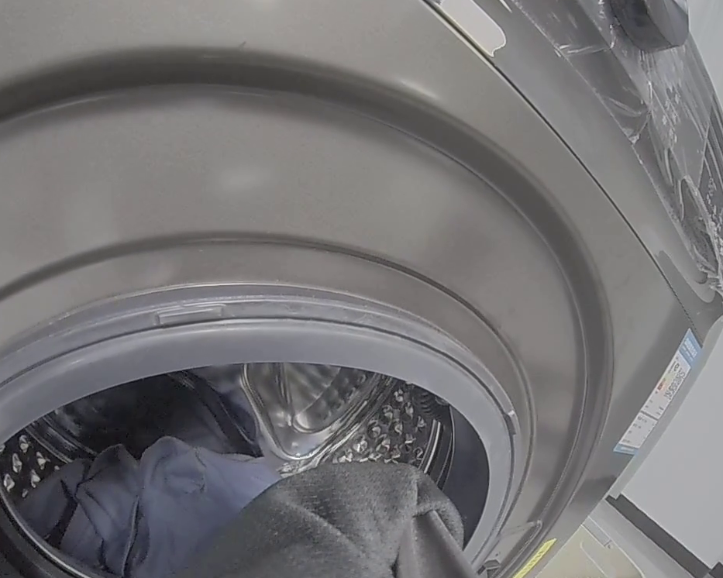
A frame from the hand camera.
How far from the camera would you say the point at [311, 204] is? -> 0.124 m.
How far from the camera would you say the point at [351, 203] is? -> 0.129 m.
How far from the camera would you say the point at [672, 514] is? -> 1.576 m.
How far from the camera would you say the point at [559, 146] is? -> 0.137 m.
How far from the camera would you say the point at [192, 530] is? -> 0.334 m.
How far from the camera would you say the point at [66, 2] is? -> 0.070 m.
